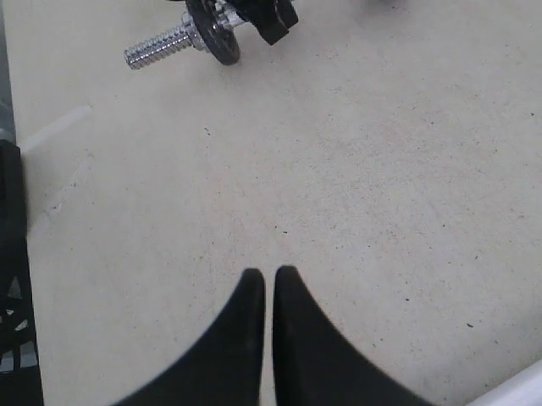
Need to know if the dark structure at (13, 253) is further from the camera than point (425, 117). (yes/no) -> Yes
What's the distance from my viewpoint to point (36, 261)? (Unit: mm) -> Approximately 421 millimetres
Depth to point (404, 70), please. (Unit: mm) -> Approximately 391 millimetres
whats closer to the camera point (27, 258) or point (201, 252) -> Point (201, 252)
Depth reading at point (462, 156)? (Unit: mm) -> Approximately 337 millimetres
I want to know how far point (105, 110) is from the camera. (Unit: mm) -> Approximately 491 millimetres
